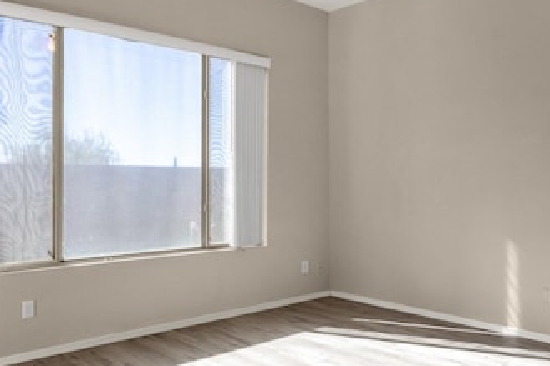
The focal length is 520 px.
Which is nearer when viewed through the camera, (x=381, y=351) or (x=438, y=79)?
(x=381, y=351)

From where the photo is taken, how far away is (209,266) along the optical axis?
14.7 feet

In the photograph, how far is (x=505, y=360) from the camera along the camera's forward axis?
320 cm

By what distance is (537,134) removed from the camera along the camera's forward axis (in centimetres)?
360

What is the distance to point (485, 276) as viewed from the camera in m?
3.93

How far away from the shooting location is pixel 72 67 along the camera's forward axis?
12.8 ft

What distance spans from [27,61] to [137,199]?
1.21 m

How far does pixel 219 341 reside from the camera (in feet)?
12.8

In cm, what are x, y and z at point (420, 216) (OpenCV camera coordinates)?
(129, 30, 444)

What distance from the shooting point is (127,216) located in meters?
4.18

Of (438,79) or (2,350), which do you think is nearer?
(2,350)

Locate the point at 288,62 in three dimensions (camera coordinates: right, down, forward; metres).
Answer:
(0.15, -1.16, 5.03)

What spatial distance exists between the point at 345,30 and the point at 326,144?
1.16 metres

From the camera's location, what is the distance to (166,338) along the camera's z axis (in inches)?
158

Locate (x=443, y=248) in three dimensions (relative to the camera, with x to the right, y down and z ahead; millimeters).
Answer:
(1442, 554, 4246)

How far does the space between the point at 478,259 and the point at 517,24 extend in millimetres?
1859

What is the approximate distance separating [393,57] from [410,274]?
1990 mm

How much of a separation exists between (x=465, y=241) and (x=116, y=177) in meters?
2.77

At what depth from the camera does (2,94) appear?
364 cm

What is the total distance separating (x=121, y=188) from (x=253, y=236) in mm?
1232
